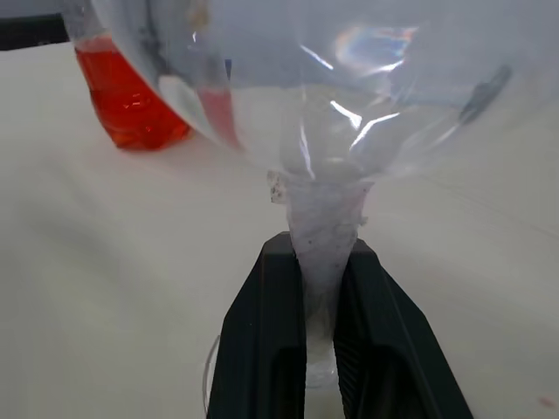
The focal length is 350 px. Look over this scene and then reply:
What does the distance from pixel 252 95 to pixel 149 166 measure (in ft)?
0.560

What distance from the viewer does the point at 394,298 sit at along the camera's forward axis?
6.7cm

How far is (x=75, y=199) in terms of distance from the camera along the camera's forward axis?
21.6 centimetres

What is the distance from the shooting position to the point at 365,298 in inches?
2.58

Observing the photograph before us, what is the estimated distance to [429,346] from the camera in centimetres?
6.1

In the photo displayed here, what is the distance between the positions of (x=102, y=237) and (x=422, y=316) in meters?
0.173

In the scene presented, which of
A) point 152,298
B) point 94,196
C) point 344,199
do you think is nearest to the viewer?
point 344,199

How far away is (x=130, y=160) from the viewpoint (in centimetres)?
25.3

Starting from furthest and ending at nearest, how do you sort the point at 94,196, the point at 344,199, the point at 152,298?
the point at 94,196
the point at 152,298
the point at 344,199

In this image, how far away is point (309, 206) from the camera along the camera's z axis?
0.060 meters

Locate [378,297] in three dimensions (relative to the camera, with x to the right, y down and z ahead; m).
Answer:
(0.020, 0.017, 0.066)

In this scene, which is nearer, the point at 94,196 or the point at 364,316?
the point at 364,316

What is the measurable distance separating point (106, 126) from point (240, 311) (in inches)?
8.80

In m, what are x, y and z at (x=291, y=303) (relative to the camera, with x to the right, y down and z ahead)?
(0.003, 0.017, 0.063)

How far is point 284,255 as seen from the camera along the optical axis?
7.3cm

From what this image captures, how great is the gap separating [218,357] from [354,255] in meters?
0.035

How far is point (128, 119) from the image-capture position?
233mm

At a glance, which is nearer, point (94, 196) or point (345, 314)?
point (345, 314)

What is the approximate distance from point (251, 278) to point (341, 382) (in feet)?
0.095

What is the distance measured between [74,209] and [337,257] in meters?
0.192

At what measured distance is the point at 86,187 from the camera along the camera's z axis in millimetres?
227

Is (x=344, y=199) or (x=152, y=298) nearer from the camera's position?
(x=344, y=199)

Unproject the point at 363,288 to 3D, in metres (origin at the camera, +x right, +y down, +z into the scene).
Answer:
(0.017, 0.016, 0.067)
